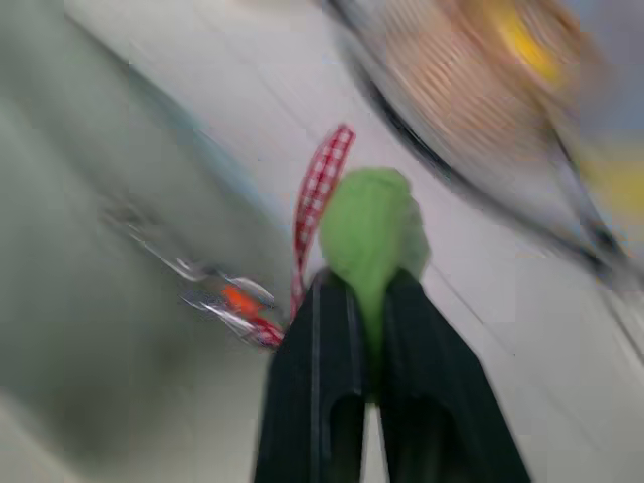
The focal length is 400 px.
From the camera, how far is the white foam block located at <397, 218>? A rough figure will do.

Not visible

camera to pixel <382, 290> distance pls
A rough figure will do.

Roughly 8 cm

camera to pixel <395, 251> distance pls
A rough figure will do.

Roughly 8 cm

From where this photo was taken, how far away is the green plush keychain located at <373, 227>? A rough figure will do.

Roughly 8 cm

